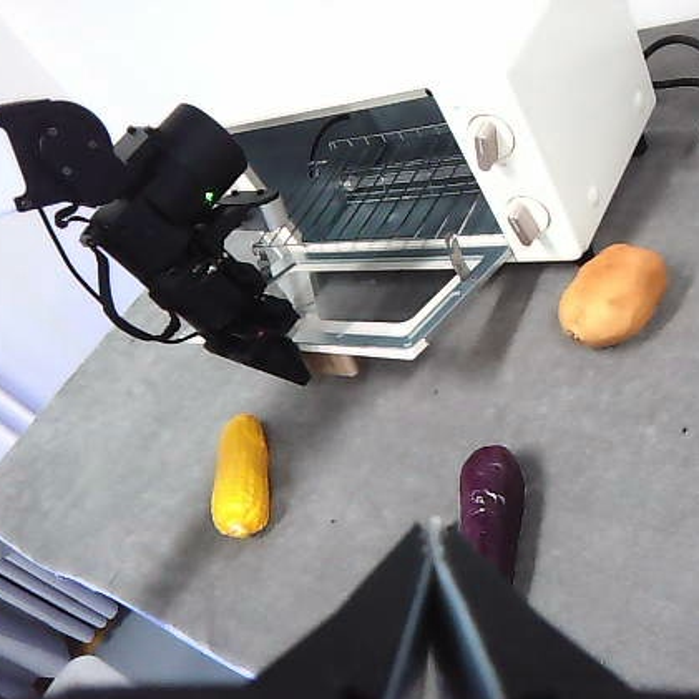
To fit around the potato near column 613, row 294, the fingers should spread 6.2 centimetres.
